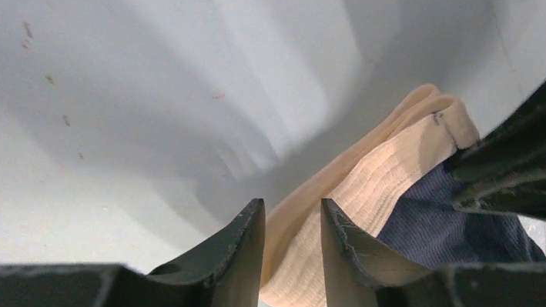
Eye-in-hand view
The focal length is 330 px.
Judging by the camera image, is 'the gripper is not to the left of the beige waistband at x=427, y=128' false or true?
False
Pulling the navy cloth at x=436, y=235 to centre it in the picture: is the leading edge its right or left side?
Left
